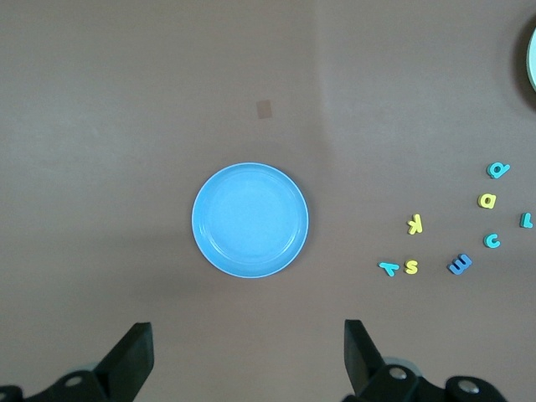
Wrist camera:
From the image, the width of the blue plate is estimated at 19.8 centimeters.
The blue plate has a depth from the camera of 56.7 centimeters.
